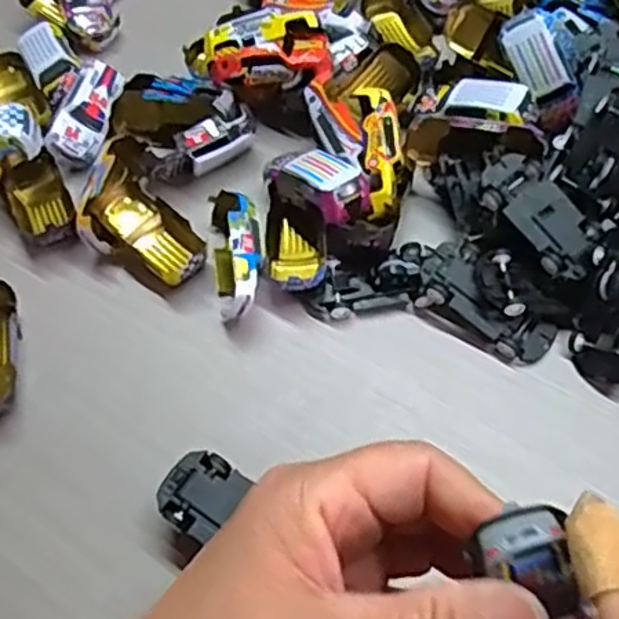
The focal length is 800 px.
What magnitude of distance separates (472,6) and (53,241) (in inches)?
9.90

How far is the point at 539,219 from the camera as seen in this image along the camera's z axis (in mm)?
357

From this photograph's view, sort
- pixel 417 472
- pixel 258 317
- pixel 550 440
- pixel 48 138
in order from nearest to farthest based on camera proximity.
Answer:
pixel 417 472, pixel 550 440, pixel 258 317, pixel 48 138

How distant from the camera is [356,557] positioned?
247mm

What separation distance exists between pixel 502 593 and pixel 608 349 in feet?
0.546

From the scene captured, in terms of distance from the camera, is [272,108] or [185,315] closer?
[185,315]

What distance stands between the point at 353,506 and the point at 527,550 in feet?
0.155

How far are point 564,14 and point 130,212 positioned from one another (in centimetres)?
25.6

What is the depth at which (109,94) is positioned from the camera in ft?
1.396

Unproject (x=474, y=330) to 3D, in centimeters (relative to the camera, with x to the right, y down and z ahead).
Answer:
(7.4, 0.9, 36.1)

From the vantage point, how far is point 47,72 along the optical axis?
0.443 metres

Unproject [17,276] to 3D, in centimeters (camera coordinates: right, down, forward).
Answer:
(-14.4, -1.6, 39.1)

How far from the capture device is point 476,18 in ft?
1.386

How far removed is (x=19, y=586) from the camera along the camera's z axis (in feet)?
1.035

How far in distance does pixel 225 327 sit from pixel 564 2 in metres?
0.263

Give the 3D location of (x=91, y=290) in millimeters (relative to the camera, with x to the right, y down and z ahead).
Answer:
(-106, -10, 388)

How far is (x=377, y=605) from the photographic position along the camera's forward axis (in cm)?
21.1

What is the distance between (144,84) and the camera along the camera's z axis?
429mm

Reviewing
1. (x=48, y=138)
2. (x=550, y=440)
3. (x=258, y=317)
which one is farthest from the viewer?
(x=48, y=138)

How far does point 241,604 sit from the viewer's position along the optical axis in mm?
211

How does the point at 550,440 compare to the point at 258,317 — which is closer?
the point at 550,440

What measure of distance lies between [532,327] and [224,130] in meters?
0.180

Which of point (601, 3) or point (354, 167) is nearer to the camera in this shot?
point (354, 167)
